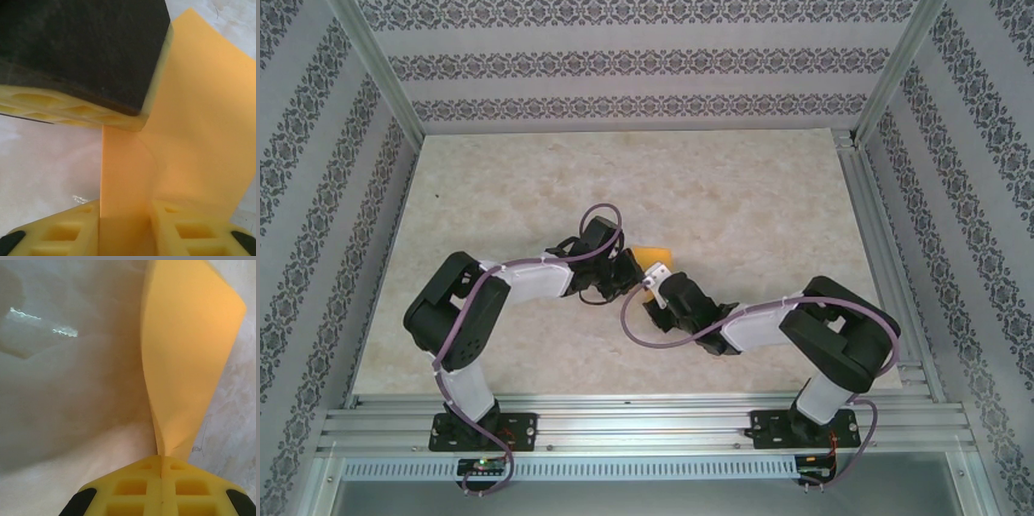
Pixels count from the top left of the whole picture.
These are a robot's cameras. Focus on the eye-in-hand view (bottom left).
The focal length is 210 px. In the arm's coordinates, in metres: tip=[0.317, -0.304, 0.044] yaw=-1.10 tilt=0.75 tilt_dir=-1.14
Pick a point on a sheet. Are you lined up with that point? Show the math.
Sheet: at (187, 356)
Going straight down, the gripper lands at: (123, 434)
Gap right in the image ≈ 0.042 m
Gap up in the image ≈ 0.036 m
Image right, in the arm's axes = (cos(yaw), sin(yaw)) = (cos(-1.10), sin(-1.10)) = (0.454, -0.891)
Image up, in the arm's axes = (-sin(yaw), cos(yaw)) = (0.891, 0.454)
Move = gap right · image right + gap up · image up = 0.042 · (0.454, -0.891) + 0.036 · (0.891, 0.454) = (0.051, -0.021) m
Goal = tip + move = (0.317, -0.304) + (0.051, -0.021) = (0.368, -0.325) m
Length of the move = √(0.051² + (-0.021)²) = 0.055 m
Lined up (within 0.02 m)? 0.055 ≥ 0.02, so no
